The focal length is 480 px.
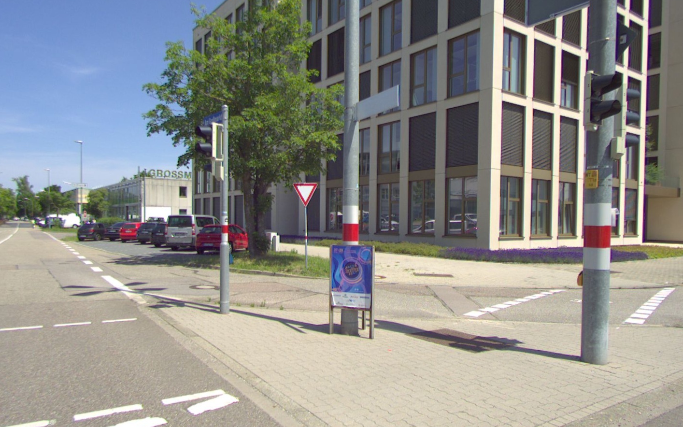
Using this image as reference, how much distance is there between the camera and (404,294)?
11.1 metres

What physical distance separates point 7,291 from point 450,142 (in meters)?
21.1

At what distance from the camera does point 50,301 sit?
9.07 m

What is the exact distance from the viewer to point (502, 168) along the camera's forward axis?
24.1 metres

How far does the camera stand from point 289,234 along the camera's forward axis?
36.4 metres

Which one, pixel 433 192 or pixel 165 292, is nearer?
pixel 165 292

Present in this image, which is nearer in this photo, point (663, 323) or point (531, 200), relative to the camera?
point (663, 323)

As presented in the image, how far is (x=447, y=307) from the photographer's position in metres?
9.54

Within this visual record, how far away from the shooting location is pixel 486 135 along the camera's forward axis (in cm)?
2394

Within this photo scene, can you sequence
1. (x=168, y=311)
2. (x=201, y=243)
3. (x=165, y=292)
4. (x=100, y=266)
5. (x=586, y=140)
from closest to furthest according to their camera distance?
(x=168, y=311), (x=165, y=292), (x=100, y=266), (x=201, y=243), (x=586, y=140)

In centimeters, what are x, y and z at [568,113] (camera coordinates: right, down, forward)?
(1254, -534, 2779)

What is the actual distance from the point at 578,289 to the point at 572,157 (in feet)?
56.1

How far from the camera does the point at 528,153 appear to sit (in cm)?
2546

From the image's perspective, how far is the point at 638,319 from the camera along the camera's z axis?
340 inches

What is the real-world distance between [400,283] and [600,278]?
681 cm

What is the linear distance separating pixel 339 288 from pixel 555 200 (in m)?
23.3

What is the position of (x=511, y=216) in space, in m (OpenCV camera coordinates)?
(8.57, 0.17, 25.02)

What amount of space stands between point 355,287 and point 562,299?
15.7 feet

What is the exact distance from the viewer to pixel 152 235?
27.7m

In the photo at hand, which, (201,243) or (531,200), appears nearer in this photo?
(201,243)

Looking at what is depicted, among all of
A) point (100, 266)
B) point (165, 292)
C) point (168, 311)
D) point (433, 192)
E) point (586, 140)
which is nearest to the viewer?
point (168, 311)

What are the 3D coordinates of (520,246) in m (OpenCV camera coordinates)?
(9.06, 1.60, 25.02)

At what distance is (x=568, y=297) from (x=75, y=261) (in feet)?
57.1
